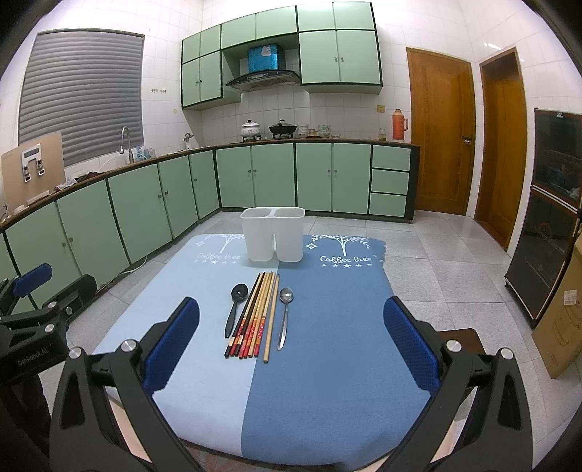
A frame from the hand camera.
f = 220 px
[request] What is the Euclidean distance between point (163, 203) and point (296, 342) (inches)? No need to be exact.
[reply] ~70 in
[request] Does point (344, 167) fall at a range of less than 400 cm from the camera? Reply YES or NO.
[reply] YES
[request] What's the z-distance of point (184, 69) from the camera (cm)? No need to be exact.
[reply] ~198 cm
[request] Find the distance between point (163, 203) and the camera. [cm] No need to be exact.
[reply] ~164 cm
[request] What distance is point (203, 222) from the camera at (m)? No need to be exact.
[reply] ~2.29 m
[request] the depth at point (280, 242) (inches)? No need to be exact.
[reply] ~21 in
